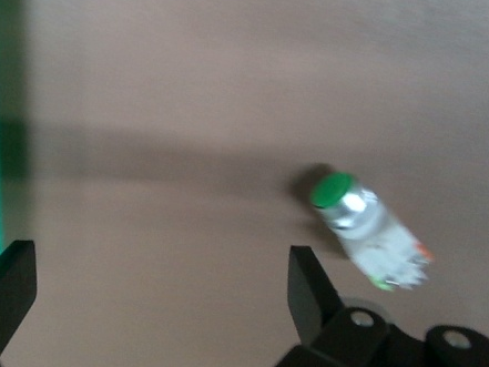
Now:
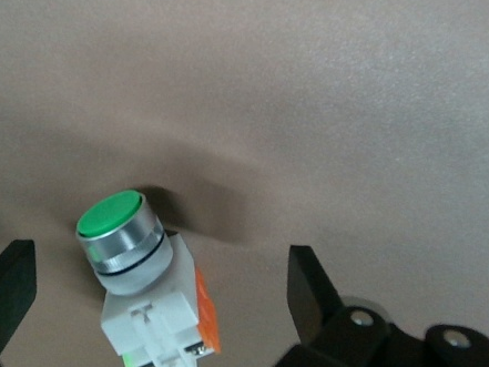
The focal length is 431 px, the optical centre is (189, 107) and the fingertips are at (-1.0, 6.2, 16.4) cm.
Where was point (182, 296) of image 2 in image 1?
[397, 228]
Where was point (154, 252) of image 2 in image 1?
[368, 207]
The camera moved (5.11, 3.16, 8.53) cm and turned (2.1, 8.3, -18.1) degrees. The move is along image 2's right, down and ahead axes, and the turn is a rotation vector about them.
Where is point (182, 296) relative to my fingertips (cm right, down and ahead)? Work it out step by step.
Same point in image 1: (397, 228)
Lens distortion: small
Corrected for the turn = (397, 228) rotated by (-2.1, -8.3, 18.1) degrees = (280, 286)
Parallax in x = 280 - 182 = 98 px
Pixels from centre = 280 - 189 = 91 px
Depth = (focal length * move right - pixels from centre * move ahead) / parallax = (431 * 5.11 - 91 * 8.53) / 98 = (2202.41 - 776.23) / 98 = 1426.18 / 98 = 14.6 cm
Right of the camera = (x - centre x) * depth / focal length = (182 - 189) * 14.6 / 431 = -0.2 cm
Down from the camera = (y - centre y) * depth / focal length = (296 - 107) * 14.6 / 431 = 6.4 cm
From the fingertips = (right, down, depth) - fingertips = (-0.2, 6.4, 14.6) - (-1.0, 6.2, 16.4) = (0.8, 0.2, -1.8) cm
Would the fingertips close on that exact spot? yes
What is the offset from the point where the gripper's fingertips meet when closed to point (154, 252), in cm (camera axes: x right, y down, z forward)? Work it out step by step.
Same point in image 1: (368, 207)
Lens distortion: small
Corrected for the turn = (368, 207) rotated by (-2.1, -8.3, 18.1) degrees = (261, 259)
Parallax in x = 261 - 154 = 107 px
Pixels from centre = 261 - 189 = 72 px
Depth = (focal length * move right - pixels from centre * move ahead) / parallax = (431 * 5.11 - 72 * 8.53) / 107 = (2202.41 - 614.16) / 107 = 1588.25 / 107 = 14.8 cm
Right of the camera = (x - centre x) * depth / focal length = (154 - 189) * 14.8 / 431 = -1.2 cm
Down from the camera = (y - centre y) * depth / focal length = (252 - 107) * 14.8 / 431 = 5.0 cm
From the fingertips = (right, down, depth) - fingertips = (-1.2, 5.0, 14.8) - (-1.0, 6.2, 16.4) = (-0.2, -1.2, -1.6) cm
Would the fingertips close on that exact spot? maybe
